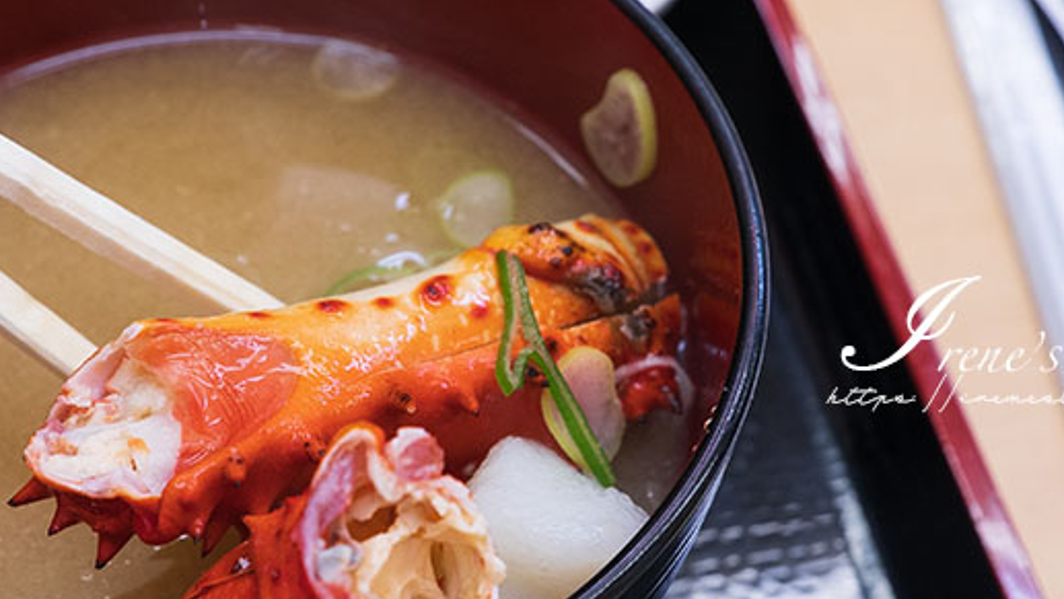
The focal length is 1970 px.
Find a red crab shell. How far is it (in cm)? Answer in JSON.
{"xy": [330, 377], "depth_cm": 20.8}
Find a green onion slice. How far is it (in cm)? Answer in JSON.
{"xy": [542, 361], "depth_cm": 21.1}
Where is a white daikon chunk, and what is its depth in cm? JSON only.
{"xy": [546, 527], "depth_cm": 20.7}
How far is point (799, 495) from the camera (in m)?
0.274
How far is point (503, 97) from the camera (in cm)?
27.7
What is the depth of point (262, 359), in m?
0.205
